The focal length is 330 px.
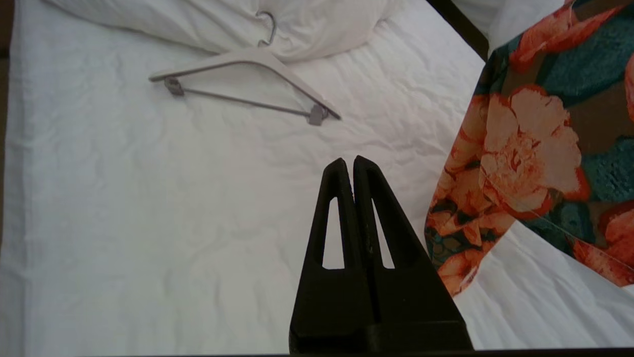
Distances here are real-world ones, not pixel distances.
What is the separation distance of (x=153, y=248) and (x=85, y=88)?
0.426 meters

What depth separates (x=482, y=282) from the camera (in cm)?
57.6

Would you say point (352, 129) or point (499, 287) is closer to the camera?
point (499, 287)

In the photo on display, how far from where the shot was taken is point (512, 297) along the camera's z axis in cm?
56.6

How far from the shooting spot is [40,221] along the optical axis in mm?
557

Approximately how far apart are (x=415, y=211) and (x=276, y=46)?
0.509 meters

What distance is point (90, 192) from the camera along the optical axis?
595 mm

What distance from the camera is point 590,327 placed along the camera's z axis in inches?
21.60

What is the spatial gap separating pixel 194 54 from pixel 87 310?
0.608 metres

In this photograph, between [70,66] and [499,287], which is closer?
[499,287]

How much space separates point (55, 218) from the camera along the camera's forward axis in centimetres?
56.1

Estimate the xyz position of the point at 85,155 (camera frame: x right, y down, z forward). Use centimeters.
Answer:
(-44.3, -4.4, 63.5)

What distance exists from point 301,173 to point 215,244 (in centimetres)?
22.1

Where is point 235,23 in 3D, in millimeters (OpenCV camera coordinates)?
(-190, -363, 778)

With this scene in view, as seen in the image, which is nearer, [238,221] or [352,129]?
[238,221]

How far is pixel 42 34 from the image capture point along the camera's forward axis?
0.795 meters

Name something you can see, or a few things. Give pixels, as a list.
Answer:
- thicker hanger (244, 82)

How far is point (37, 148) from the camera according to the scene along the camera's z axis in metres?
0.629
